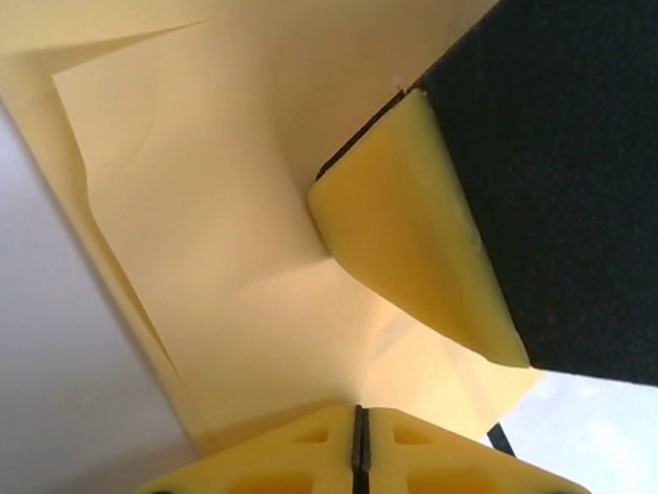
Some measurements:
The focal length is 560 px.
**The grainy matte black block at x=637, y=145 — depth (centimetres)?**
4.7 cm.

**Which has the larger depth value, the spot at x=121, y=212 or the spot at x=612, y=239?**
The spot at x=121, y=212.

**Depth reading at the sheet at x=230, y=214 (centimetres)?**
8.7 cm.

